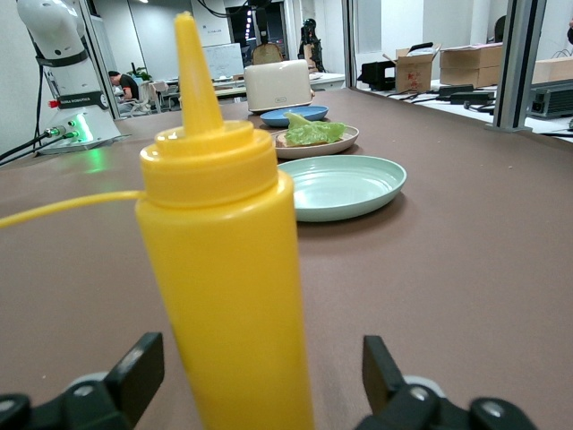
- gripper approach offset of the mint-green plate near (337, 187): 30.0 centimetres.
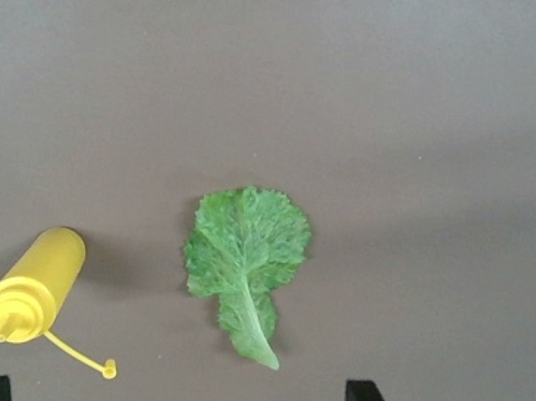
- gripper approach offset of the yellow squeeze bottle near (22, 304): 21.3 centimetres.
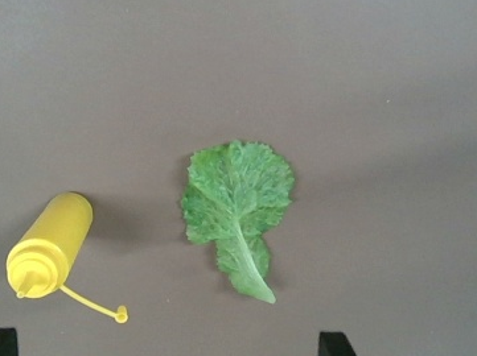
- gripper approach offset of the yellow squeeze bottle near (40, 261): 21.5 centimetres.
